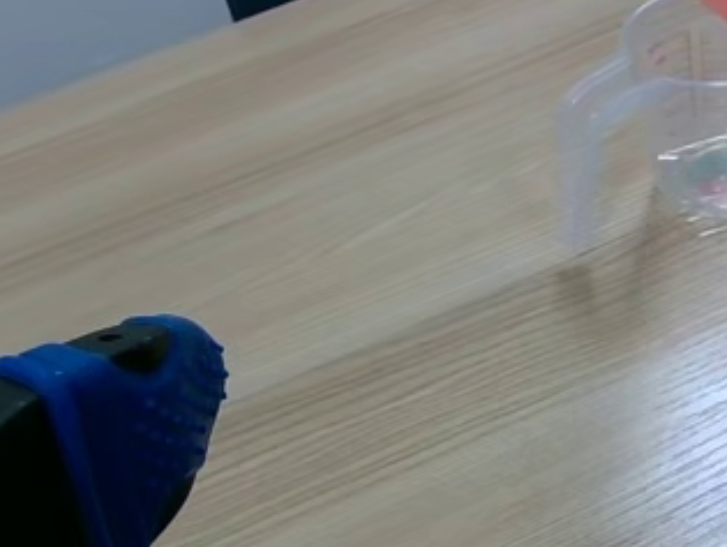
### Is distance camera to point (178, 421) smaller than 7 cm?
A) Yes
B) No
B

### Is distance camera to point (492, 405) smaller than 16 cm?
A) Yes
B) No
B

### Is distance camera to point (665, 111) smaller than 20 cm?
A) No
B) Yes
A

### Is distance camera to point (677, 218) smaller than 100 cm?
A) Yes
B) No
A

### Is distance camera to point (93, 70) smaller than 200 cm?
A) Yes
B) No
A

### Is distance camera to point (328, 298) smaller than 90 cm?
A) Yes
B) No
A

